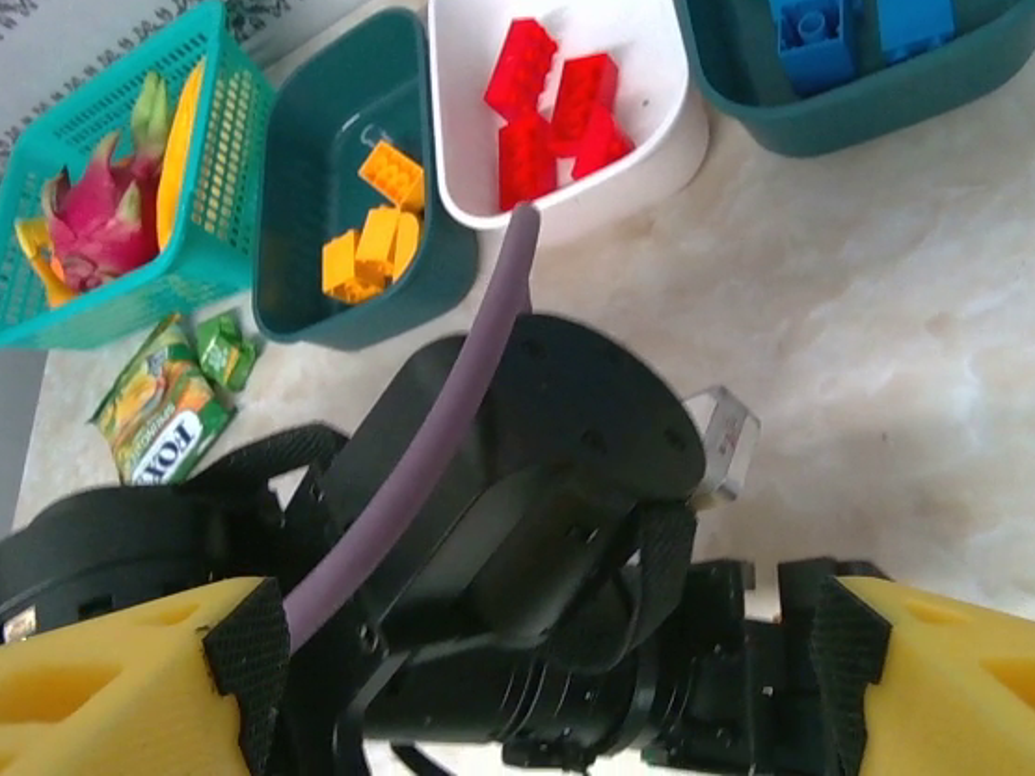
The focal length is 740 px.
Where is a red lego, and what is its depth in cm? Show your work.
Location: (529, 49)
Edges: (506, 117), (536, 22)
Apparent size = √((536 − 506)² + (117 − 22)²) = 100 px
Actual size ≈ 6.8 cm
Distance from the camera = focal length × actual size ÷ apparent size = 740 × 6.8 ÷ 100 = 50.3 cm
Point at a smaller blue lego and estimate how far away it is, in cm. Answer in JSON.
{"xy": [916, 21], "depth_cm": 34.6}
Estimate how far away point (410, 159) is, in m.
0.56
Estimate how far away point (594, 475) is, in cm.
14.5
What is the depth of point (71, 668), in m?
0.07
